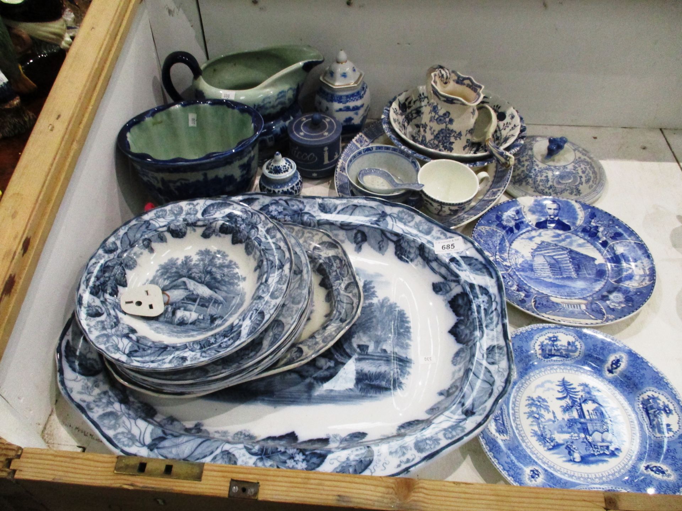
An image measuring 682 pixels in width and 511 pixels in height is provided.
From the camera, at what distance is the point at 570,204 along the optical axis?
39.9 inches

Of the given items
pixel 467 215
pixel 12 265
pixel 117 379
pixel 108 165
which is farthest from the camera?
pixel 467 215

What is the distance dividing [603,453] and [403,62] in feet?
3.00

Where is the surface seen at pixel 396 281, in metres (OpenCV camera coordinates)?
(0.10, 0.04, 0.81)

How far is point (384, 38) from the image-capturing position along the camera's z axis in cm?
109

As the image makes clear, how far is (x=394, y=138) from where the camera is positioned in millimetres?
1062

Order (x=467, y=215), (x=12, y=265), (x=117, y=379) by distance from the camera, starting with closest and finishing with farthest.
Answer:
(x=12, y=265) → (x=117, y=379) → (x=467, y=215)

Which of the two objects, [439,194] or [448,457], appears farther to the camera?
[439,194]

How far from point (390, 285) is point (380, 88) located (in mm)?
624

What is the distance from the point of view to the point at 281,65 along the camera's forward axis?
1122mm

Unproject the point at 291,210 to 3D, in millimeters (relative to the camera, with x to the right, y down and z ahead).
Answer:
(-91, -83, 854)

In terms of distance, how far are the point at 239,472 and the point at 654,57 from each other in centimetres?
124

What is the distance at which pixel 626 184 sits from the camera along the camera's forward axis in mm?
1105

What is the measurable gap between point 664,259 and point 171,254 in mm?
962

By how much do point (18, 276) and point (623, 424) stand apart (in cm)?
88

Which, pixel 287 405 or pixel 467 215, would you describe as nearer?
pixel 287 405

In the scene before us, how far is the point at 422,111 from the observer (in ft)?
3.47

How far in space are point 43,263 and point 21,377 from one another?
15cm

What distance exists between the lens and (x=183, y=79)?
1105 mm

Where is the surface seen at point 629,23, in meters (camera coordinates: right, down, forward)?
(0.64, -0.51, 1.03)

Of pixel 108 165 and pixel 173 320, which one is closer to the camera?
pixel 173 320

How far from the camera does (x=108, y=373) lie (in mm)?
657

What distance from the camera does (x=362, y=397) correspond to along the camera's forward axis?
2.23ft
